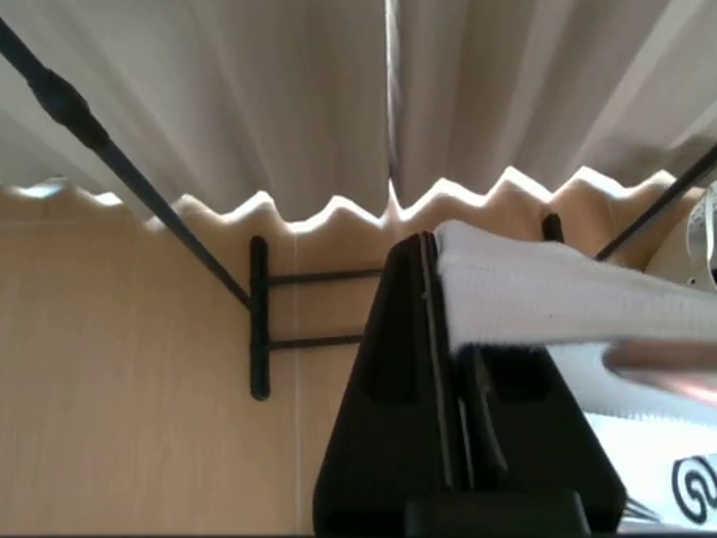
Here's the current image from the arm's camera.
distance from camera to pixel (341, 66)?
1: 88 centimetres 2: 44 centimetres
1
is pixel (160, 353) closer than 50 centimetres to the camera
1: Yes 2: No
2
Guess how far pixel (516, 210) is from the lens.
1: 62 centimetres 2: 133 centimetres 3: 91 centimetres 4: 43 centimetres
2
So is pixel (113, 275) further from the camera than 60 centimetres, would you say?
1: Yes 2: No
1
Using depth, how far is pixel (644, 54) from pixel (160, 353)?
1: 78 centimetres 2: 120 centimetres 3: 186 centimetres
2
Compare the depth of pixel (644, 54) and pixel (695, 96). Which is farther?
1: pixel (644, 54) 2: pixel (695, 96)
2
distance from camera to pixel (192, 272)?
1: 90 centimetres 2: 202 centimetres 3: 304 centimetres 4: 135 centimetres
4
